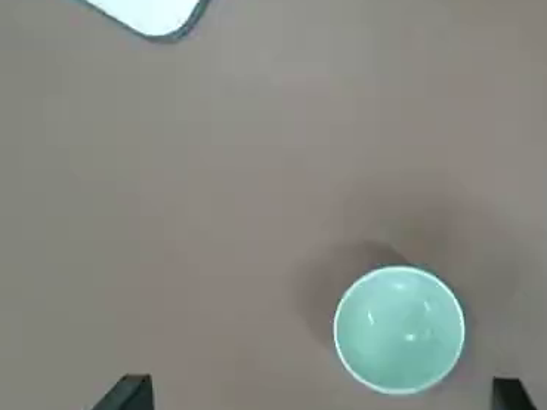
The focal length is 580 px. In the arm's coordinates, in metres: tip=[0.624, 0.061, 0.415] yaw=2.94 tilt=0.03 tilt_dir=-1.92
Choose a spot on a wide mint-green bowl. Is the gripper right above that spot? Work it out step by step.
Wide mint-green bowl: at (398, 321)
Spot straight below the gripper: (352, 211)
Gap right in the image ~ 0.045 m
Gap up in the image ~ -0.109 m
Image right, in the arm's axes = (cos(yaw), sin(yaw)) = (cos(2.94), sin(2.94)) = (-0.980, 0.200)
Image up, in the arm's axes = (-sin(yaw), cos(yaw)) = (-0.200, -0.980)
Move = gap right * image right + gap up * image up = 0.045 * (-0.980, 0.200) + (-0.109) * (-0.200, -0.980) = (-0.022, 0.116) m
Goal = tip + move = (0.624, 0.061) + (-0.022, 0.116) = (0.602, 0.177) m
Length of the move = sqrt((-0.022)**2 + 0.116**2) = 0.118 m
Lined up (within 0.02 m)? 0.118 >= 0.02, so no
